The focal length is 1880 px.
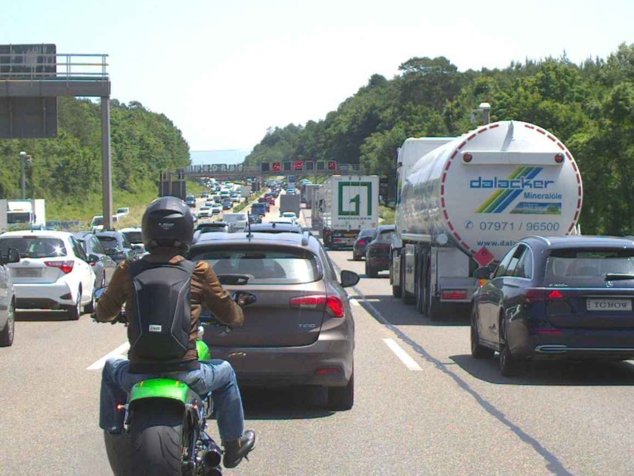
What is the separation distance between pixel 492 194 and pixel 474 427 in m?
16.4

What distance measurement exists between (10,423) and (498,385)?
18.6 feet

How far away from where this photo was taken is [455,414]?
15.5 metres

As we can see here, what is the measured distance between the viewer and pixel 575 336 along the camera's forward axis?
722 inches

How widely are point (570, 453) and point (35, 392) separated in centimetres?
619

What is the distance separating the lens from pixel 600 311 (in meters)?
18.2

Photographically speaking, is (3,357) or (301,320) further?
(3,357)

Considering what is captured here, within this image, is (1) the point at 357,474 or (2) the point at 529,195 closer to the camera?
(1) the point at 357,474

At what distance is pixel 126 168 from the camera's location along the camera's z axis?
79810 millimetres

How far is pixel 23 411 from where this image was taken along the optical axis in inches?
607

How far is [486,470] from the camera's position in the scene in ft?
38.9

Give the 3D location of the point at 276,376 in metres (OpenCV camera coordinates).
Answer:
(-0.31, 1.08, 14.66)

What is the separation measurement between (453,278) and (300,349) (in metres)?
16.0

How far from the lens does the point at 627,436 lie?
13995mm

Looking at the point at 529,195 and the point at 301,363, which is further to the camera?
the point at 529,195

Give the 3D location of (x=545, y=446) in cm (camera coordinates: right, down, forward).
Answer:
(161, 146, 1325)

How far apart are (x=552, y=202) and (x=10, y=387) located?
1472 centimetres

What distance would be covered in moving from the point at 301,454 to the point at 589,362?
7.32 metres

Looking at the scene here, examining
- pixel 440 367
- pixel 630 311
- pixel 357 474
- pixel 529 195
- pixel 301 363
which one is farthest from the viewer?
pixel 529 195

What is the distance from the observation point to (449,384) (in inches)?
729

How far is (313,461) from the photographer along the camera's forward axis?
12.3 m

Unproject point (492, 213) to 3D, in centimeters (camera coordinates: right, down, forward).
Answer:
(287, -41, 3077)

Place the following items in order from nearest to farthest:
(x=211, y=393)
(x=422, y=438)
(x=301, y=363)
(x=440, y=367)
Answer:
(x=211, y=393) → (x=422, y=438) → (x=301, y=363) → (x=440, y=367)
